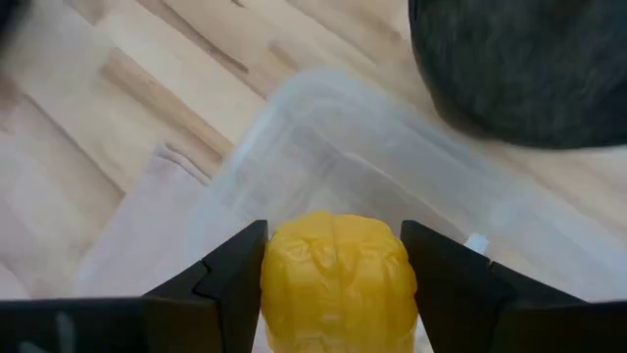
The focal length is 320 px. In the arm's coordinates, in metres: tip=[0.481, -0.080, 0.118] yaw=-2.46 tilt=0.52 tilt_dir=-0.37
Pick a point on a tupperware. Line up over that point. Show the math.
Tupperware: at (323, 147)
Where the gripper would land: (341, 233)
Error right in the picture ~ -0.035 m
Error up in the picture ~ 0.052 m
Picture right, in the arm's axes = (cos(yaw), sin(yaw)) = (cos(-2.46), sin(-2.46)) = (-0.777, -0.630)
Picture up, in the arm's axes = (-sin(yaw), cos(yaw)) = (0.630, -0.777)
Move = error right * picture right + error up * picture up = -0.035 * (-0.777, -0.630) + 0.052 * (0.630, -0.777) = (0.060, -0.018) m
Target = tip + move = (0.481, -0.080) + (0.060, -0.018) = (0.541, -0.098) m
Length of the move = sqrt(0.060**2 + (-0.018)**2) = 0.063 m
Lined up before the move (within 0.02 m)? 0.063 >= 0.02, so no
